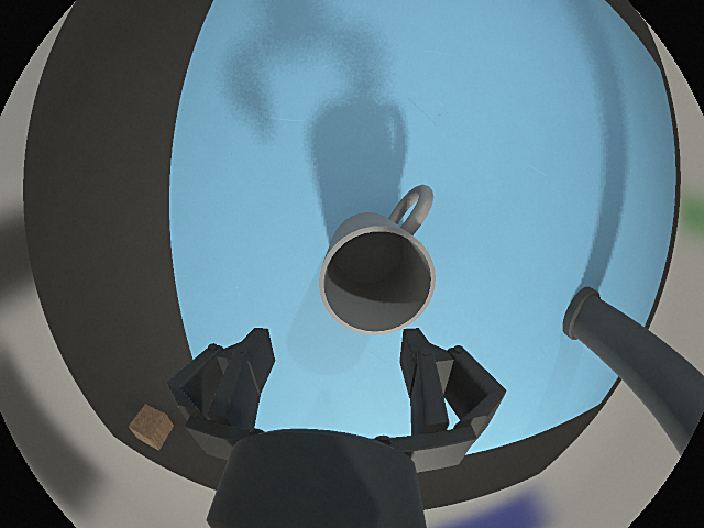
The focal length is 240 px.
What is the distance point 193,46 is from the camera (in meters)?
0.67

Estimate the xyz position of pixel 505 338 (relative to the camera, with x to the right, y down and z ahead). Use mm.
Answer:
(208, 101, 265)

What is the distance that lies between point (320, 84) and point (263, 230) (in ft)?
0.51

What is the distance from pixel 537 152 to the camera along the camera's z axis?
0.636 ft

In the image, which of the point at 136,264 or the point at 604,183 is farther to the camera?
the point at 136,264

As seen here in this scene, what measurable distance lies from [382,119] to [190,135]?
0.663 ft

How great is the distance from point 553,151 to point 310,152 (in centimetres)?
28.6

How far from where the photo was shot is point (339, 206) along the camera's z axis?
0.22m

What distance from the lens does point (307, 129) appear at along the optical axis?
0.19 meters

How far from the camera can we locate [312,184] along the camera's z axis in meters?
0.21

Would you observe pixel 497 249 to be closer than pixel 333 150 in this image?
No

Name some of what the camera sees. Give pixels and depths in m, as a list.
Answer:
- mug [380, 268]: 0.230 m

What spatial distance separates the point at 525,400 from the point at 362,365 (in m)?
0.35

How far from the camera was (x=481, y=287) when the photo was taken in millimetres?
242

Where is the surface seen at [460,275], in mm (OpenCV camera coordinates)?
(116, 12, 237)

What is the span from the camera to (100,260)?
1008mm

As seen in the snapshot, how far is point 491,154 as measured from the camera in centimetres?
19.8

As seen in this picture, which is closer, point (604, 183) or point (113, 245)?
point (604, 183)
